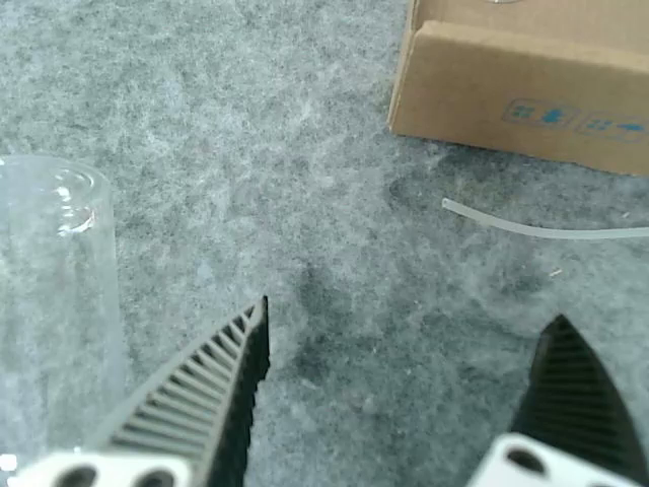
Of the surface at (411, 66) and the surface at (615, 410), which has the smaller depth?
Closer: the surface at (615, 410)

Of the surface at (350, 240) and the surface at (526, 419), which has the smaller depth?
Closer: the surface at (526, 419)

Estimate the true distance between the surface at (357, 297) and the surface at (255, 279). Report lengths in m. No need to be exact.
Close to 0.03 metres.

The surface at (444, 128) — depth in m? No need to be exact.
Around 0.14 metres.

